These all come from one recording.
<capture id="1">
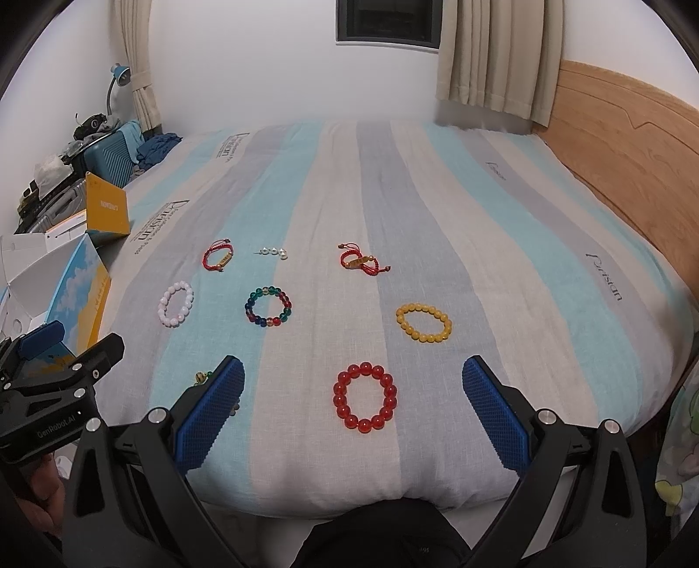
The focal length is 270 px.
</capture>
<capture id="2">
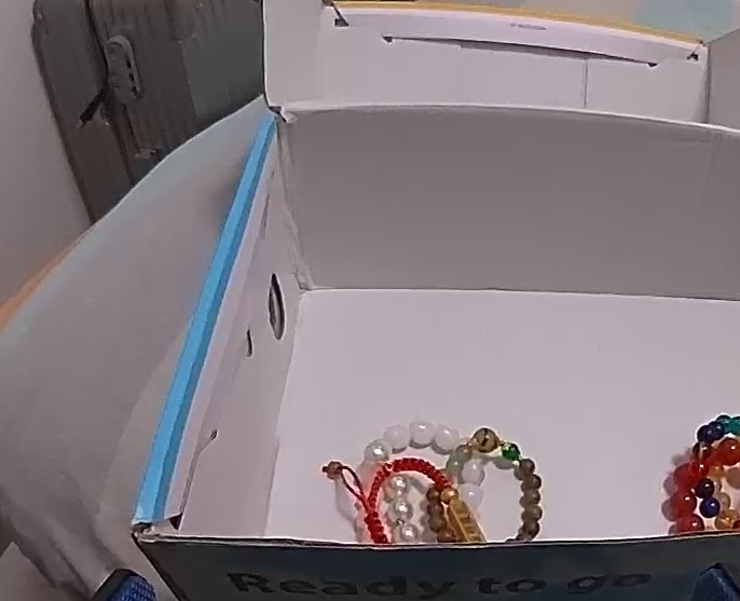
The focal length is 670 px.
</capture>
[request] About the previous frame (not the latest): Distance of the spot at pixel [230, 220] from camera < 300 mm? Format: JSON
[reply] {"answer": false}
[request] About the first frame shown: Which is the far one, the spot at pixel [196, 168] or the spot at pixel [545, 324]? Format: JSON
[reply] {"answer": "spot at pixel [196, 168]"}
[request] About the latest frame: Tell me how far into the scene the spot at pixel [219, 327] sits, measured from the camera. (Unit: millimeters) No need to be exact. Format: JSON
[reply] {"answer_mm": 230}
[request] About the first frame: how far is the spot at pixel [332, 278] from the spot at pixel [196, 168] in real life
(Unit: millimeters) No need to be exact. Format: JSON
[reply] {"answer_mm": 827}
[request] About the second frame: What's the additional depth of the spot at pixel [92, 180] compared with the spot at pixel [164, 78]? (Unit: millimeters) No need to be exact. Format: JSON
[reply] {"answer_mm": 166}
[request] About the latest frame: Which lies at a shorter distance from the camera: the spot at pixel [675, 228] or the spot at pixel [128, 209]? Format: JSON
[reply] {"answer": "spot at pixel [675, 228]"}
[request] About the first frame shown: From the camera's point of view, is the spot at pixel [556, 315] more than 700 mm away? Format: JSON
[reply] {"answer": false}
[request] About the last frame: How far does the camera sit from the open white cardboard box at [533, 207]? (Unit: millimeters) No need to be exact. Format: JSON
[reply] {"answer_mm": 361}
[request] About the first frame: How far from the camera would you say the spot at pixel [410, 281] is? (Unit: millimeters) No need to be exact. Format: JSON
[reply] {"answer_mm": 386}
